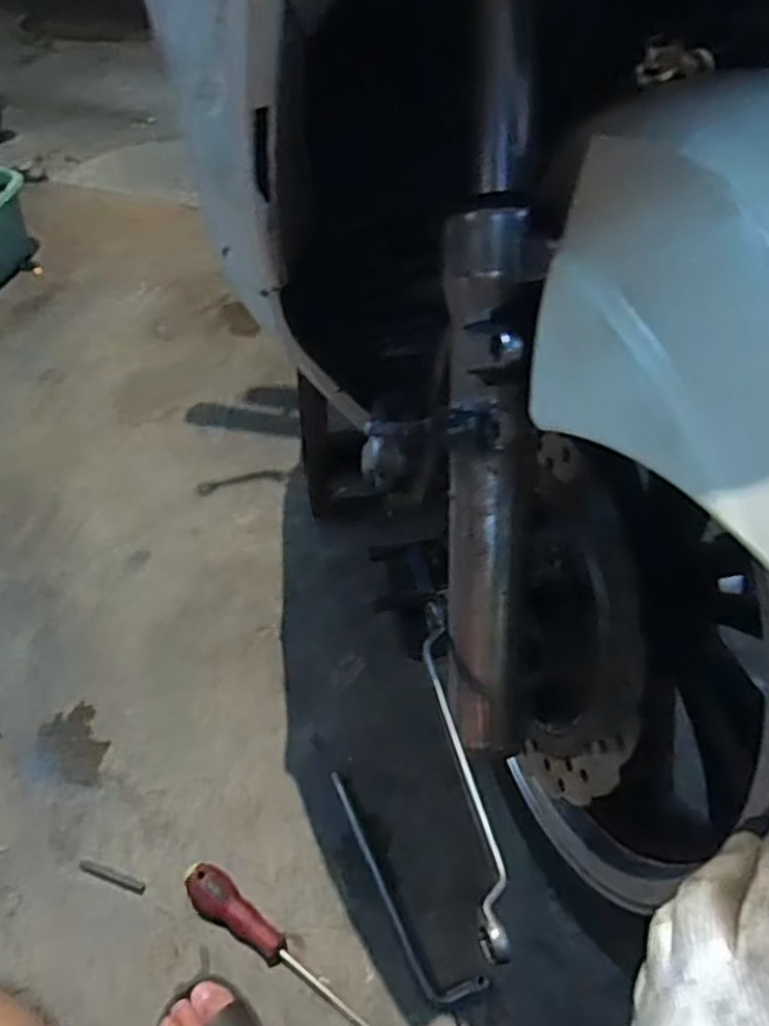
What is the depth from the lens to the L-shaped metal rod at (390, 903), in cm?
73.1
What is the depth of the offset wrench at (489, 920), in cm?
37.7
